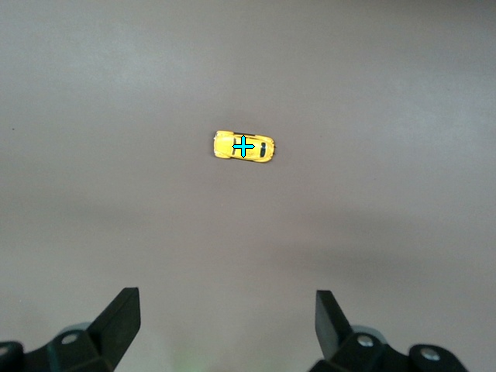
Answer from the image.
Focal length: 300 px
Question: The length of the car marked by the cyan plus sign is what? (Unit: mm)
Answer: approx. 109mm

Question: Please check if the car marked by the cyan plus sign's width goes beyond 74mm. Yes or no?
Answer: no

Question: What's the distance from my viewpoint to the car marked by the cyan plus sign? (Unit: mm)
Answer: approx. 517mm

